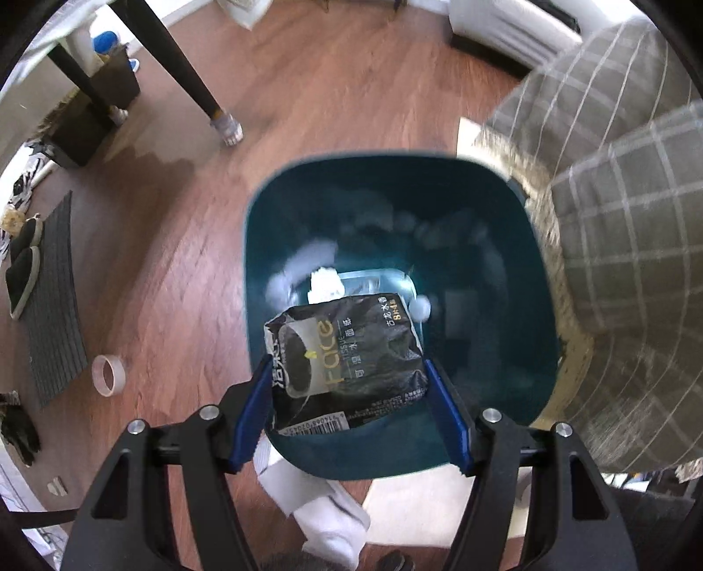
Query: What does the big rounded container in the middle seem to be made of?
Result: It seems to be made of smooth, shiny plastic.
Query: How far is the spot at (234, 440) from where the picture was taken? No need to be exact. Spell it out.
Result: six centimetres
Query: Report the depth value at the spot at (325, 505). No need to be exact. Spell it out.
Result: thirty-one centimetres
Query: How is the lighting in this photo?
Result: Fairly bright indoor light
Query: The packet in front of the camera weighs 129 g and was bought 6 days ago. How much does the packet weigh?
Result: 129 g
Query: I need to know: is the dark teal bin at (395, 158) over 30 centimetres from the camera?
Result: no
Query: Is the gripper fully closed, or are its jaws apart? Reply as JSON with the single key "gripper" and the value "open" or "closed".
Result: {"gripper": "open"}
